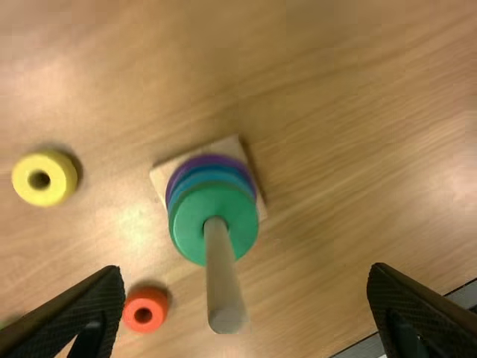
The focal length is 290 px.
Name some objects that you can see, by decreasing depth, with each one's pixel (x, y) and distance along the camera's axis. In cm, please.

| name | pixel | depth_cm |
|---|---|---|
| red ring | [145, 309] | 29.0 |
| yellow ring | [48, 178] | 25.5 |
| purple ring | [204, 159] | 23.7 |
| blue ring | [215, 168] | 21.7 |
| blue ring | [203, 176] | 20.3 |
| wooden ring stacking toy | [211, 199] | 18.1 |
| green ring | [203, 202] | 18.1 |

